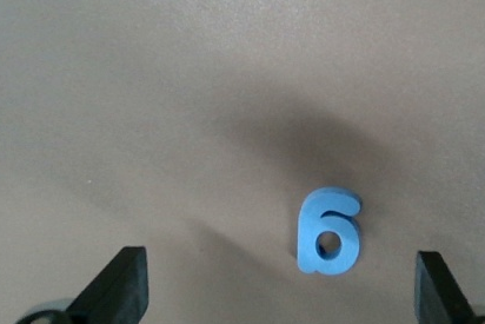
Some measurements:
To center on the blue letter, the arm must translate right.
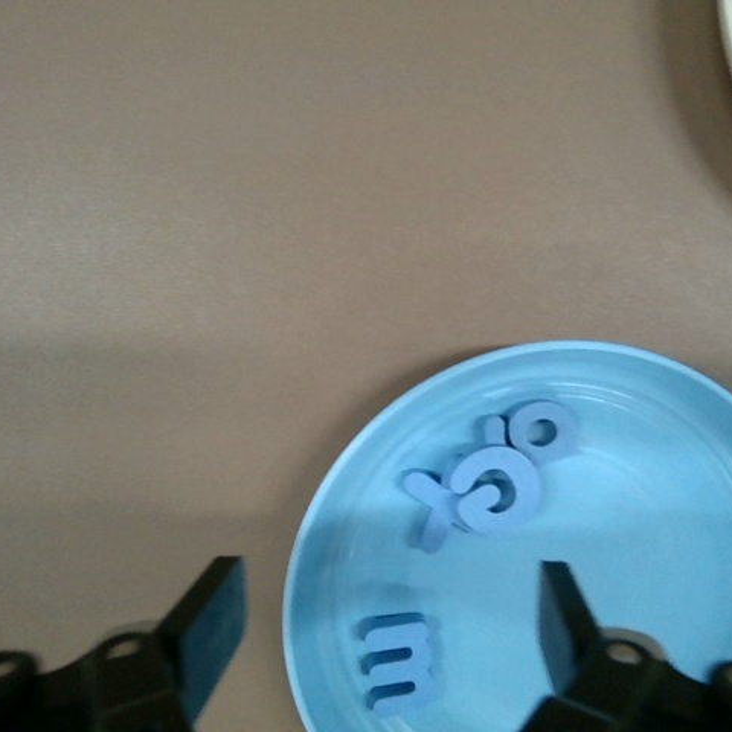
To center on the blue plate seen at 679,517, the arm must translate right.
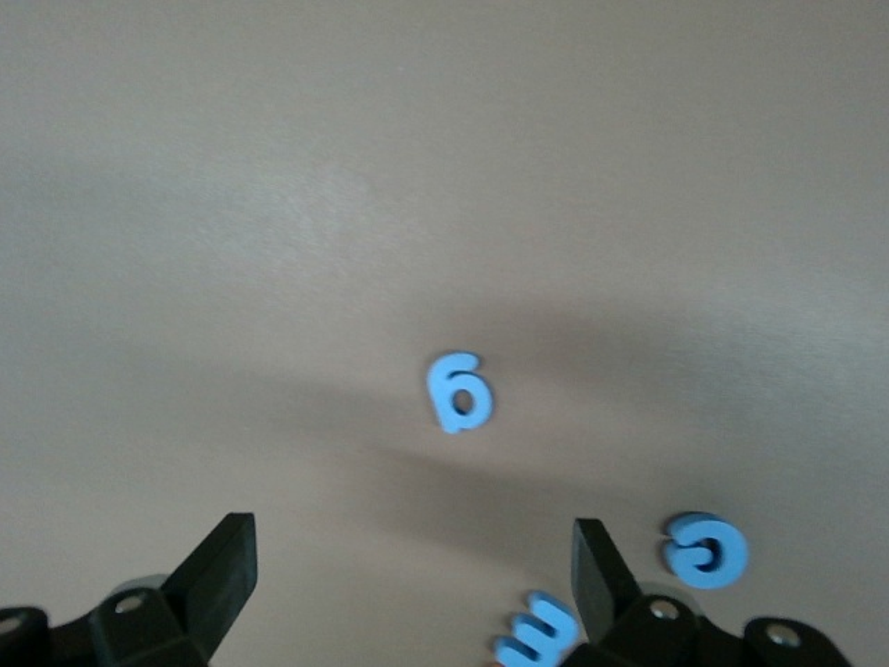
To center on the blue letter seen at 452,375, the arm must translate right.
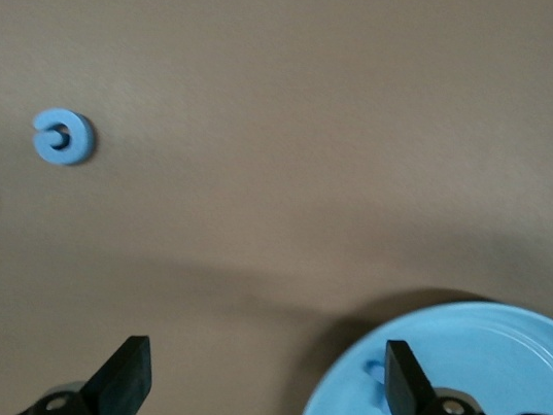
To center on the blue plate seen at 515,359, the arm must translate right.
